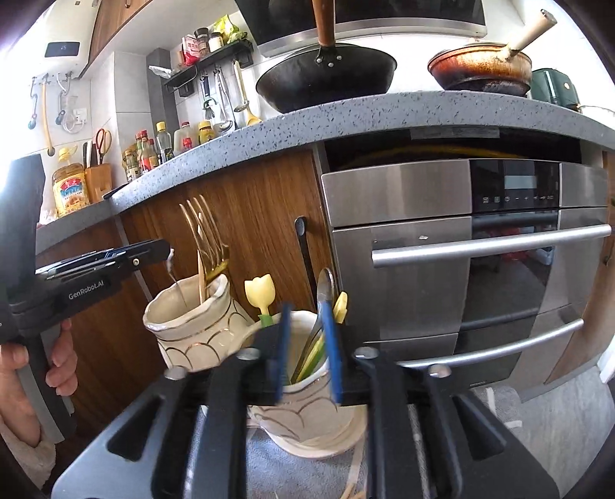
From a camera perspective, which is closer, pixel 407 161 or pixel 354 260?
pixel 407 161

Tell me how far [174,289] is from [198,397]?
170 millimetres

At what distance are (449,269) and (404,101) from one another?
0.769 ft

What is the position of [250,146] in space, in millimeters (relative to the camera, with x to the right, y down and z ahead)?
(-67, -132, 270)

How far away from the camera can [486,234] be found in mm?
262

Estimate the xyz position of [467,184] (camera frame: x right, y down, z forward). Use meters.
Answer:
(0.213, -0.087, 0.246)

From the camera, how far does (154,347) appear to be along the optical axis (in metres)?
0.49

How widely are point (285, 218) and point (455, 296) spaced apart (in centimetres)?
28.9

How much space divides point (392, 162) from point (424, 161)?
42 mm

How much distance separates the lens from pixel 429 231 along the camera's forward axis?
0.29 m

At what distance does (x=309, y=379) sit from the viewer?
12.1cm

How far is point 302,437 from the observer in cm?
12.7

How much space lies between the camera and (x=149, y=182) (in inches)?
13.02

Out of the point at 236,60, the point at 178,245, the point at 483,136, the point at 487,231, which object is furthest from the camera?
the point at 236,60

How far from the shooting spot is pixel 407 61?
577mm

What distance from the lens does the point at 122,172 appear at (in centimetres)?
69.0

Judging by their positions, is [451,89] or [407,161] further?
[451,89]
